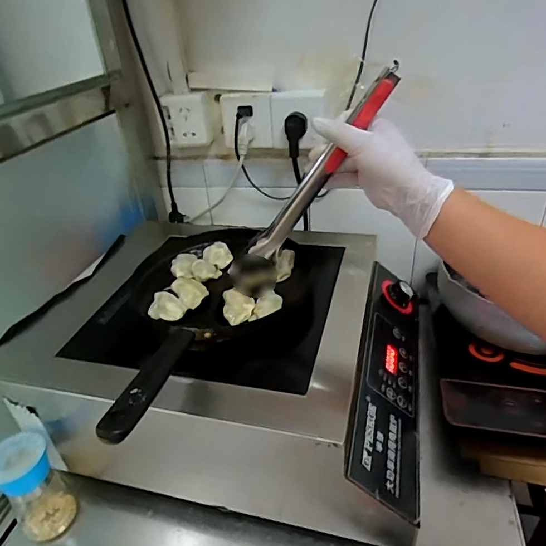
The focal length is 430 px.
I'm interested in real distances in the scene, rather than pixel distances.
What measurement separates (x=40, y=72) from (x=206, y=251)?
0.505 metres

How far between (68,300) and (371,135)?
0.484 meters

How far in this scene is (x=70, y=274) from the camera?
2.989ft

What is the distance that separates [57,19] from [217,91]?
30.3cm

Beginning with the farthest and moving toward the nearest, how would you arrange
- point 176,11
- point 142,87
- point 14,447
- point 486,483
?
1. point 142,87
2. point 176,11
3. point 486,483
4. point 14,447

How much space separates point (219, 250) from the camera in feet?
2.200

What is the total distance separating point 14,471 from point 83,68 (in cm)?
67.4

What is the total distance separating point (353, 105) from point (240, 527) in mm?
674

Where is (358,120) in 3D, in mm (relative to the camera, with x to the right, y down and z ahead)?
(88, -158, 446)

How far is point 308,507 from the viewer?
506 millimetres

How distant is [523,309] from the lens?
0.387 metres

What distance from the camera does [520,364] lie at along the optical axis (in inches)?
25.15

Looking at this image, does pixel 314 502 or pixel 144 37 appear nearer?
pixel 314 502

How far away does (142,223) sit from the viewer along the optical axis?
89.4cm

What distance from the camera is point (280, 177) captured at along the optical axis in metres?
0.856

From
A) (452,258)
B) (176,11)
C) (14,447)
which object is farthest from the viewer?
(176,11)

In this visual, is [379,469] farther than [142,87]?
No

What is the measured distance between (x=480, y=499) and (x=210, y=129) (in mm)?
753

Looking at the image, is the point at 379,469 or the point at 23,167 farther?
the point at 23,167

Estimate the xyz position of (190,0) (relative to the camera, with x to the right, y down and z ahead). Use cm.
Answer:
(-13.9, -46.1, 73.0)

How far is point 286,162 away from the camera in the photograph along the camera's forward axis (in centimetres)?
84.8

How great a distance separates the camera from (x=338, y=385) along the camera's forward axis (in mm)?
656

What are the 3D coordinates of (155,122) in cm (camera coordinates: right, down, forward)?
(-23.5, -29.9, 85.8)
